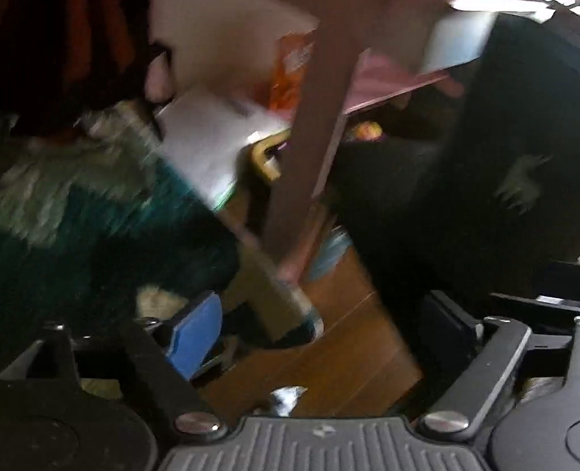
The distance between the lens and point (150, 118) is 0.702 metres.
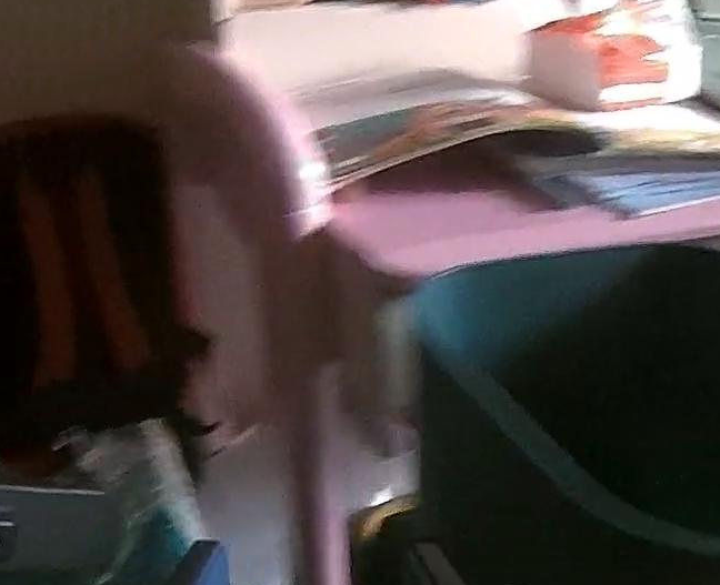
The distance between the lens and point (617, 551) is 0.228 metres.
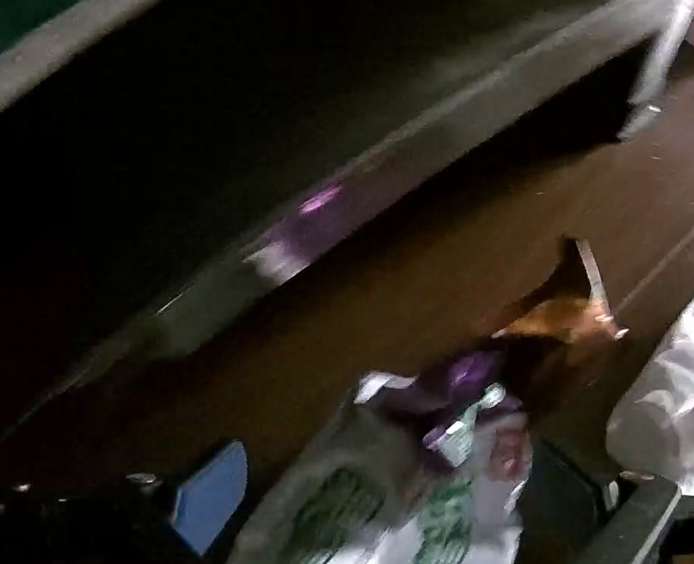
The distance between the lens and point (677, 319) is 0.208 metres.
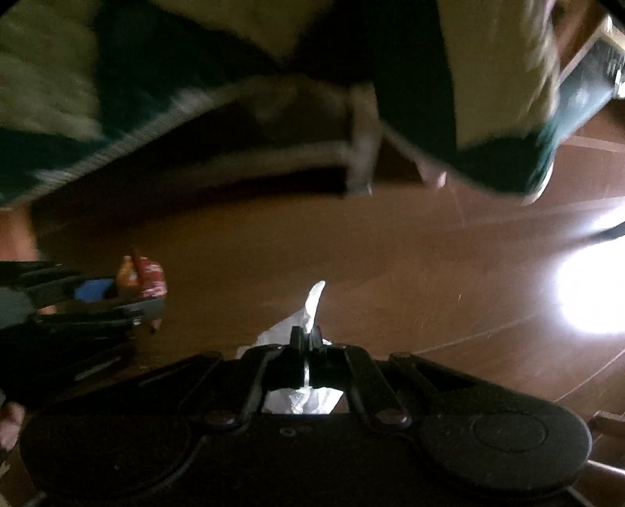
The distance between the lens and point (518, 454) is 0.036 metres.
